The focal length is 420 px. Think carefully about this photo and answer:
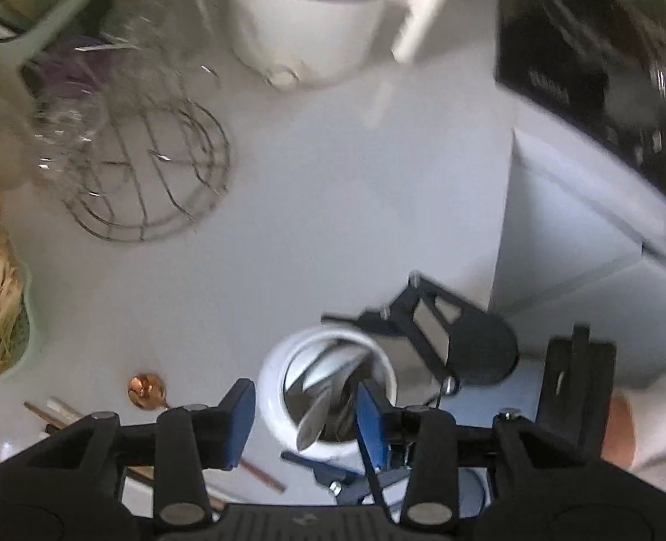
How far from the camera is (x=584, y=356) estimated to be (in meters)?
0.15

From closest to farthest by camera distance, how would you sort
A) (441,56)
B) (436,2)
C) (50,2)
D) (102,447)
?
(102,447), (50,2), (436,2), (441,56)

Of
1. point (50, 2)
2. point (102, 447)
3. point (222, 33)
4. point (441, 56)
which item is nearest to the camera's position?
point (102, 447)

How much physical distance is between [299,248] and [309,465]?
0.637ft

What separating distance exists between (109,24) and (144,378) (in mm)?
295

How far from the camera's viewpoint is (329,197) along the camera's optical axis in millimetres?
398

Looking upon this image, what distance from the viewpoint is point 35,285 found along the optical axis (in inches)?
12.44

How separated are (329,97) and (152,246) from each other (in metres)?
0.25

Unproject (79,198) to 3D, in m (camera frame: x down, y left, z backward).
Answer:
(-0.073, 0.243, -0.350)

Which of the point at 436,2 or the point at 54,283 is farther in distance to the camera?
the point at 436,2

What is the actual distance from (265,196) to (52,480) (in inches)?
13.65

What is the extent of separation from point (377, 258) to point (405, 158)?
12.1 centimetres

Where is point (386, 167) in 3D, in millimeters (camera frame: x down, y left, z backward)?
(-105, -55, -421)

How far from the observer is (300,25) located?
1.126 feet

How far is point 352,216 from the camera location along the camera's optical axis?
0.40 meters

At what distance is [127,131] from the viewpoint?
1.231 ft

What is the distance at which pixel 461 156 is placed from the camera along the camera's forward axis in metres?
0.45

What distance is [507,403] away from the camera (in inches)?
8.08

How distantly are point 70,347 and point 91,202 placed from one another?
138 mm

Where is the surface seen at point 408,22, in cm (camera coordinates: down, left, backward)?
(-27.5, -8.7, -40.2)

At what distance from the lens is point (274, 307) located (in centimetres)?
35.5

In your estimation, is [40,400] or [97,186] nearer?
[40,400]

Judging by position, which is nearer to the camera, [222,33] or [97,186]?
[97,186]
